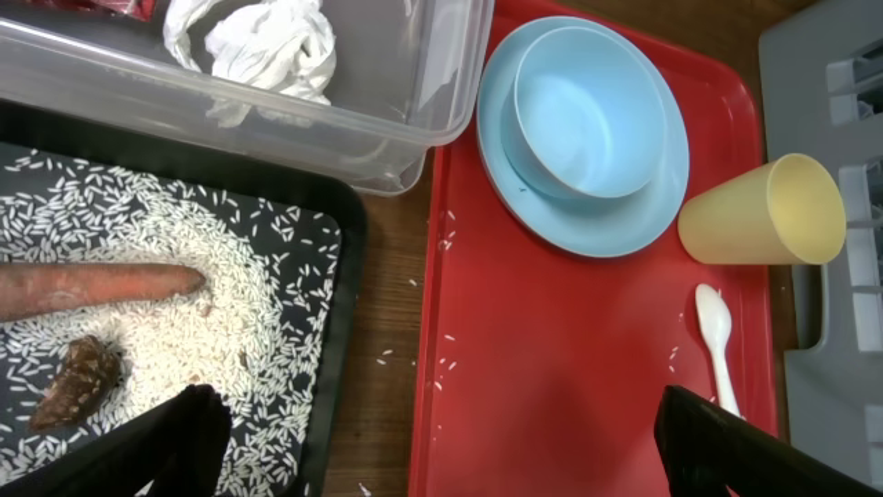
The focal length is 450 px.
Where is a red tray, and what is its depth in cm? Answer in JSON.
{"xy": [566, 325], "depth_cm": 32.0}
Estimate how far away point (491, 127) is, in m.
0.32
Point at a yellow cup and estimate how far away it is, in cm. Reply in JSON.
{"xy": [767, 220], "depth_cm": 28.7}
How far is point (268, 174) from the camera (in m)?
0.24
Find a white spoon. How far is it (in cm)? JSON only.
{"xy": [715, 319], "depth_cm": 35.5}
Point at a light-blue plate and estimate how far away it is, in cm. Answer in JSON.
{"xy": [604, 227], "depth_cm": 33.8}
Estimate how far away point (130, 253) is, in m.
0.24
